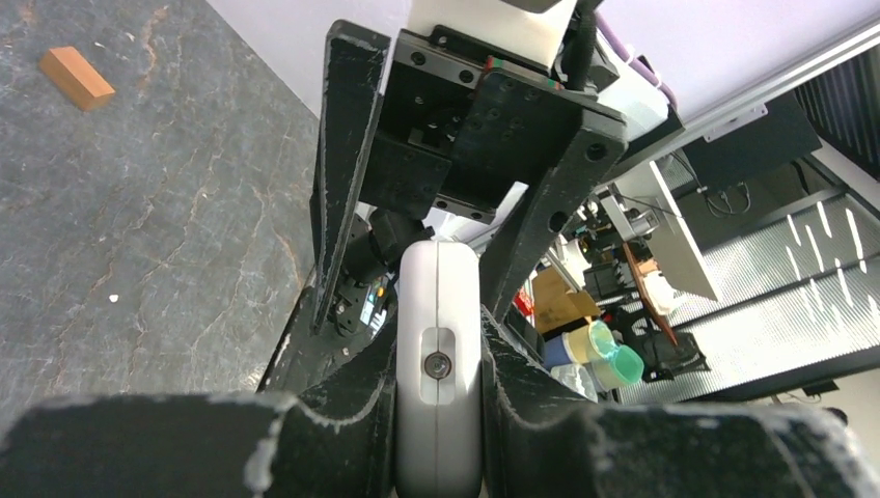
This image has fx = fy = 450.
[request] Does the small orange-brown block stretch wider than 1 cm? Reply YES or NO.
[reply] YES
